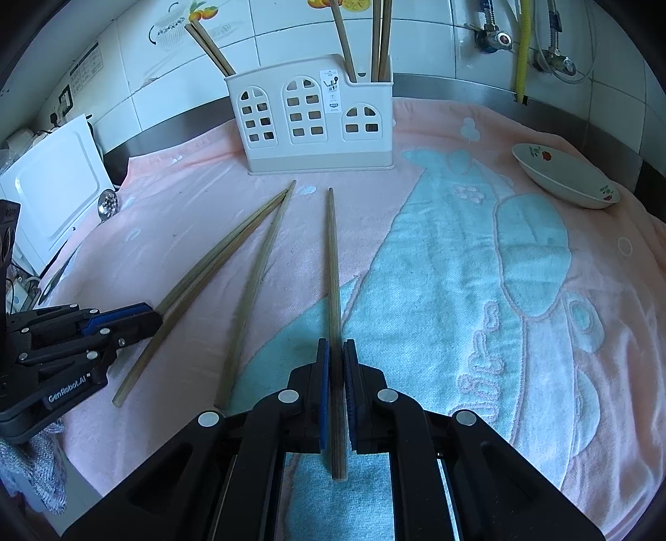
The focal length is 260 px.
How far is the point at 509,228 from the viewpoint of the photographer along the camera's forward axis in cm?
18.4

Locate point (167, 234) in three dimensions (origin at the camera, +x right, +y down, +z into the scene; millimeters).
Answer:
(-183, -54, 239)

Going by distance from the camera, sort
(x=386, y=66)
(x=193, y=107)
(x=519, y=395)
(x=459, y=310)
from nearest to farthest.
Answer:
(x=519, y=395)
(x=459, y=310)
(x=386, y=66)
(x=193, y=107)

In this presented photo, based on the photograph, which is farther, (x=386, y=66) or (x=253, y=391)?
(x=386, y=66)

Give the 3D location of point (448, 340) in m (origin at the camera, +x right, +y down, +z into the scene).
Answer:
(0.063, 0.031, 0.126)

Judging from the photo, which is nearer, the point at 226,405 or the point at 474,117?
the point at 226,405

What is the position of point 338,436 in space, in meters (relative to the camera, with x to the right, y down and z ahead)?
(0.003, 0.068, 0.099)

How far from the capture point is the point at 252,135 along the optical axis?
270 millimetres

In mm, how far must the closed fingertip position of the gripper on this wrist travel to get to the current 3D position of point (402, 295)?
55

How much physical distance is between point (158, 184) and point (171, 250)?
26.6 cm

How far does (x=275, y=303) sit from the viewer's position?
15.8 centimetres

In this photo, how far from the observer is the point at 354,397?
0.079 metres

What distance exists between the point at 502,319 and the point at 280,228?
0.183 metres

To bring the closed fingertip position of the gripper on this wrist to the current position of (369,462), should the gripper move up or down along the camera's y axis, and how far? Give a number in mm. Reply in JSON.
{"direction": "down", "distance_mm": 41}

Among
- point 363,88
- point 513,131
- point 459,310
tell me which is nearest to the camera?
point 459,310

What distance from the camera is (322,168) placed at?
286 mm

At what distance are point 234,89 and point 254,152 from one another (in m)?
0.091

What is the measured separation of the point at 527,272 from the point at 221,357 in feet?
0.699

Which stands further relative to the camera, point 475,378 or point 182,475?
point 475,378

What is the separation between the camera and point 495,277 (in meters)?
0.149

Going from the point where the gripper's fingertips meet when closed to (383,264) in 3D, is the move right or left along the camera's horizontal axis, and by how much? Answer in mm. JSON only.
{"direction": "right", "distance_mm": 33}

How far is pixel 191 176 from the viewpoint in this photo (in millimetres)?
359

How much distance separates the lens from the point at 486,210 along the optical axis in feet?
0.677

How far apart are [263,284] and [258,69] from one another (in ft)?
0.786

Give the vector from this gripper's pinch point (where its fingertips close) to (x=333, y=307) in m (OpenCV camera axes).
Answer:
(-0.001, -0.022, 0.021)

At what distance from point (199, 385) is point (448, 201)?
0.250m

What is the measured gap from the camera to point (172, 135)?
39.1cm
